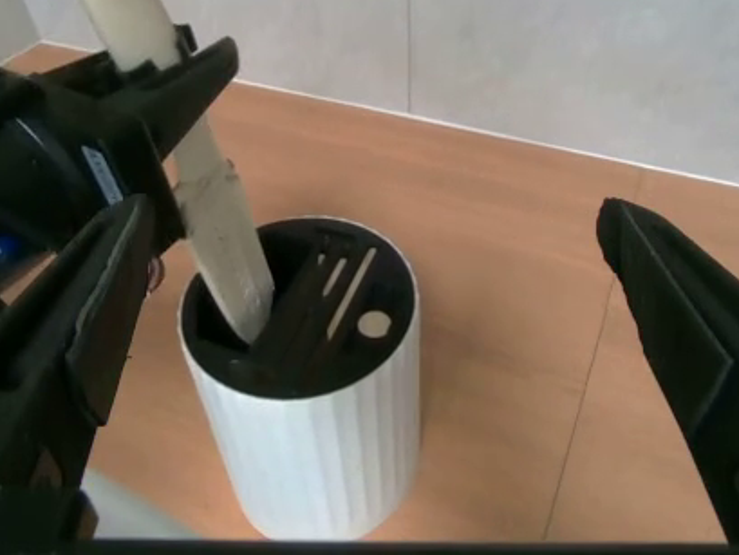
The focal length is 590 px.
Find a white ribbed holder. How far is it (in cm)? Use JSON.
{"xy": [322, 452], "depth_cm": 34.7}
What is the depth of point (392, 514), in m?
0.445
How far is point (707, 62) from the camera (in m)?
0.610
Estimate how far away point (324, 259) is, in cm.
39.7
